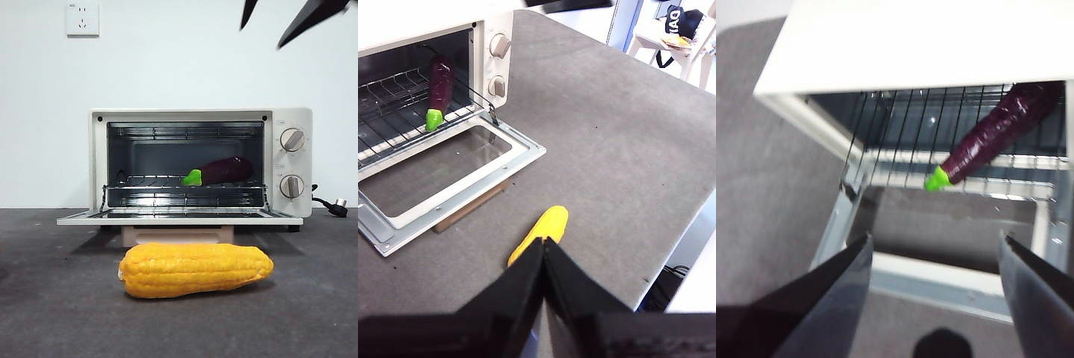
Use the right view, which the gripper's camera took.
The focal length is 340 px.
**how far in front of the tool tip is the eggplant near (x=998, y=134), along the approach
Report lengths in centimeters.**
About 20.3 centimeters, forward only.

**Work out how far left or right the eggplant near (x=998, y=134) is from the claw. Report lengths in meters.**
Maybe 0.059 meters right.

